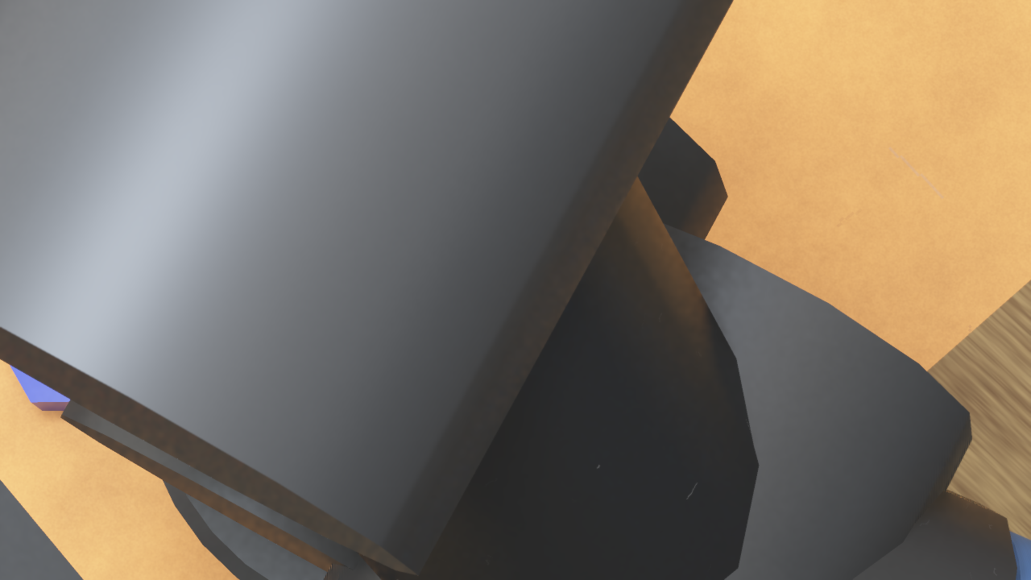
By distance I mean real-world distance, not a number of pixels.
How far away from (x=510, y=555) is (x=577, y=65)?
0.360 ft

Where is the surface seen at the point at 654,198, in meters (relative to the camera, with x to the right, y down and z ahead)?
(0.029, -0.019, 0.519)

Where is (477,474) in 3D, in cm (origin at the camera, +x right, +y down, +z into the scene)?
(-0.6, 3.1, 40.9)

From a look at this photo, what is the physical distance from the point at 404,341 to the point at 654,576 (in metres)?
0.122

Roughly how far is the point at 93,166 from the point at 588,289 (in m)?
0.096

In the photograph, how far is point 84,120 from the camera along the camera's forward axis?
1.098 feet

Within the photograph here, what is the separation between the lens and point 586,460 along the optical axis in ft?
1.373

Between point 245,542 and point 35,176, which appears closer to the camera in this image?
point 35,176

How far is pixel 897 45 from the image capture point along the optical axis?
67.8 cm

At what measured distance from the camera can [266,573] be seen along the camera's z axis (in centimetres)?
61.5

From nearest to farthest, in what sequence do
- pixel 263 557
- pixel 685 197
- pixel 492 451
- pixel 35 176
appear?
pixel 35 176 < pixel 492 451 < pixel 685 197 < pixel 263 557

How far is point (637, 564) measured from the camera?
445 mm

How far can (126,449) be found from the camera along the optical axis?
0.512m

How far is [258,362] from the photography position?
0.334m

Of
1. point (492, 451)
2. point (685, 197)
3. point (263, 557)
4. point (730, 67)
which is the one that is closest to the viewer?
point (492, 451)

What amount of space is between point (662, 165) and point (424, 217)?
0.598 ft

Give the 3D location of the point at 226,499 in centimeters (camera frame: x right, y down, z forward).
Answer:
(-5.7, 4.1, 48.7)

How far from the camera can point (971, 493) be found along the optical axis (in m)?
1.564

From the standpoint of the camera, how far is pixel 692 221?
0.534m

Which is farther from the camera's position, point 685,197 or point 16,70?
point 685,197

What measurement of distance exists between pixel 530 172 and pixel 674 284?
0.084 meters

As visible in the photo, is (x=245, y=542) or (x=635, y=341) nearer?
(x=635, y=341)

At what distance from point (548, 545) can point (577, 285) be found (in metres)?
0.059
